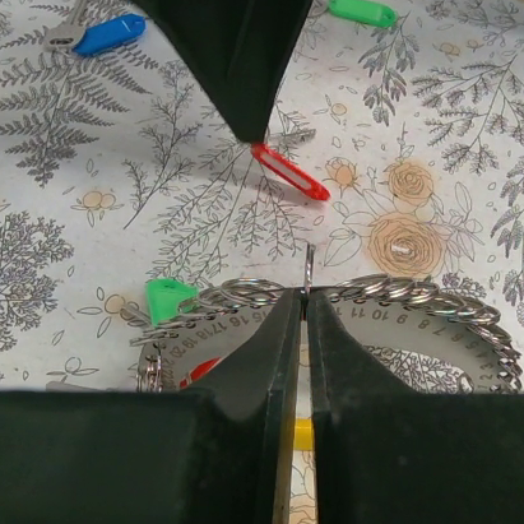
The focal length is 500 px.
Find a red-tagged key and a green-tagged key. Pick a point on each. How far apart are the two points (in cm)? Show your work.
Red-tagged key: at (283, 167), depth ≈ 25.2 cm
Green-tagged key: at (346, 7), depth ≈ 34.0 cm
Difference across the image ≈ 12.9 cm
Depth difference = 34.0 − 25.2 = 8.8 cm
Straight-line distance = √(difference across the image² + depth difference²) = √(12.9² + 8.8²) = 15.6 cm
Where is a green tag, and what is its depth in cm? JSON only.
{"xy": [167, 293], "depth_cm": 22.4}
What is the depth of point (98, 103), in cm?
28.4
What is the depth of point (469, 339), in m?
0.166
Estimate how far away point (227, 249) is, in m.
0.248
